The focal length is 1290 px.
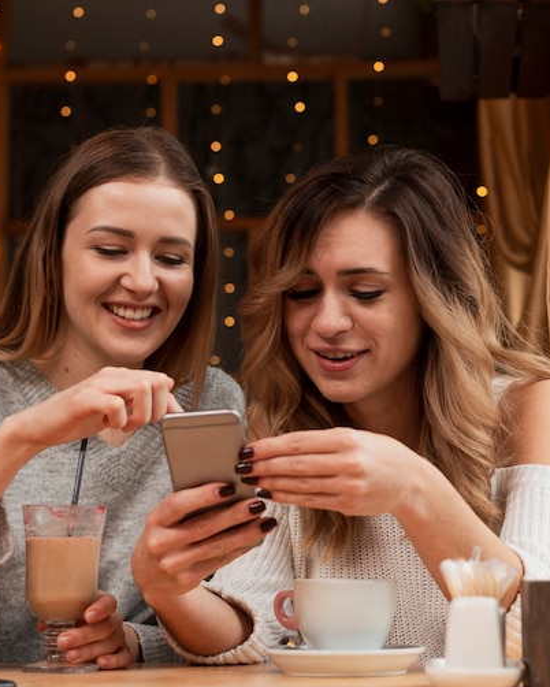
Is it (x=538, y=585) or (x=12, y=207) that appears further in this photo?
(x=12, y=207)

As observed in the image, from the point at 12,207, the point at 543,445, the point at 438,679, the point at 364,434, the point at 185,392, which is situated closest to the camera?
the point at 438,679

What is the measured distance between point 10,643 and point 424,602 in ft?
2.41

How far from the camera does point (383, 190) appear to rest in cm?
232

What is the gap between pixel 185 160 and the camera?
258 cm

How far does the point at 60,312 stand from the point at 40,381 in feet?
0.48

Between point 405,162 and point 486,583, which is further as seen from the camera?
point 405,162

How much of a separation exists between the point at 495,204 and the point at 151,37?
2.34m

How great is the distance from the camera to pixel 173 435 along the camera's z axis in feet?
5.44

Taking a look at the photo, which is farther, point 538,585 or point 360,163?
point 360,163

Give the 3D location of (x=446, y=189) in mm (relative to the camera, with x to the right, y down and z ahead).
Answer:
(324, -291, 2439)

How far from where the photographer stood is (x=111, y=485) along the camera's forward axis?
2.39 metres

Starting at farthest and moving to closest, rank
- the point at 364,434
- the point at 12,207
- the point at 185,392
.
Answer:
1. the point at 12,207
2. the point at 185,392
3. the point at 364,434

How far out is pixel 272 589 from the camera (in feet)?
7.08

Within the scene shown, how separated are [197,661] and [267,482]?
15.3 inches

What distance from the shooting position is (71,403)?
1.78 metres

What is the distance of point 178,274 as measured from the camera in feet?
7.91

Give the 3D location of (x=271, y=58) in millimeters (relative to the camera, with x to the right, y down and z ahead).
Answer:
(-16, -1316, 5932)

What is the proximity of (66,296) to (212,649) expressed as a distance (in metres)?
0.81

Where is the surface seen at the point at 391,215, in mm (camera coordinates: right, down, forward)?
(208, -227, 2294)

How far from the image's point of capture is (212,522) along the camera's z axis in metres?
1.74

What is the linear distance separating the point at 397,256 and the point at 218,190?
145 inches

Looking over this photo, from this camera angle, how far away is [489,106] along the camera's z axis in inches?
178
